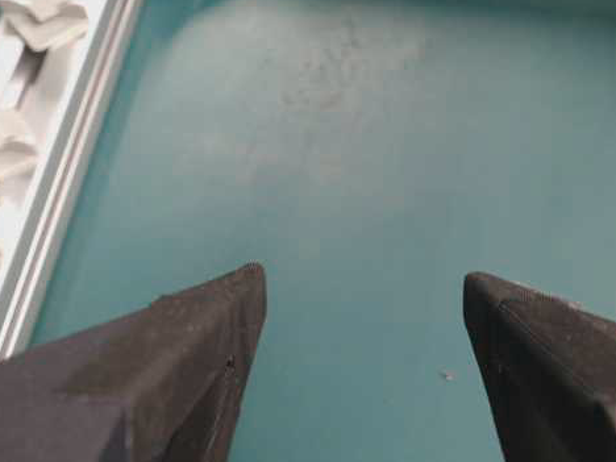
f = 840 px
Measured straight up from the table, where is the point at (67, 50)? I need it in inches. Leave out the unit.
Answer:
1.2
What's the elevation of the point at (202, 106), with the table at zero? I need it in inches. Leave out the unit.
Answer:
0.0
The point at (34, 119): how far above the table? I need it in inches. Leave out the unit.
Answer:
1.3
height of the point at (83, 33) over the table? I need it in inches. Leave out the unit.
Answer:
1.3
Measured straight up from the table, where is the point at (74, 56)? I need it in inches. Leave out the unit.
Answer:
1.2
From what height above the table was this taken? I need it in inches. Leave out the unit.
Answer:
9.0
